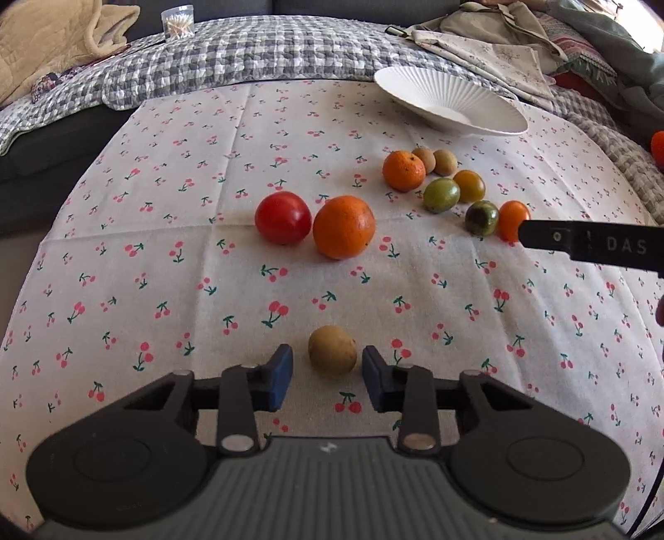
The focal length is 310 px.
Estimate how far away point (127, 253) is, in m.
0.21
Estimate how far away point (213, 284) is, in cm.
19.5
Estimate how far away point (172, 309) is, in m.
0.18
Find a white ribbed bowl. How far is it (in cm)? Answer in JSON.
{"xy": [452, 106], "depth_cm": 38.1}
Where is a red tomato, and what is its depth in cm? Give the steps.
Location: (282, 218)
Edge pixels: (283, 191), (283, 244)
Size in the image = 244 − 191 = 53 px
Actual size ≈ 3.7 cm
Distance from the camera = focal length × actual size / size in the image = 310 × 3.7 / 53 = 21.6 cm
